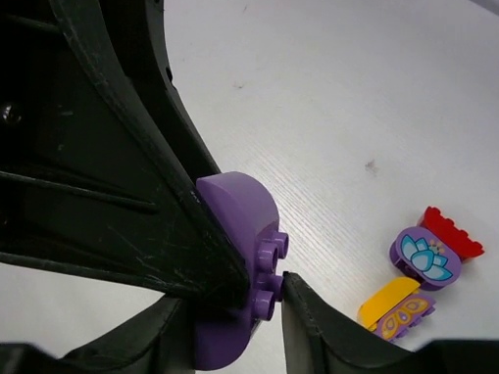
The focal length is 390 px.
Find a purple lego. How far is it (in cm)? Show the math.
Position in the image: (418, 253)
Endpoints: (398, 236), (452, 282)
Apparent size = √((452 − 398)² + (282 − 236)²) = 71 px
True size ≈ 6.0 cm
Depth = focal length × true size ÷ apparent size = 390 × 6.0 ÷ 71 = 33.0 cm
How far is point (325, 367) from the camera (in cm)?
6.9
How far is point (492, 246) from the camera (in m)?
0.373
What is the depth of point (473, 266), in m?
0.369
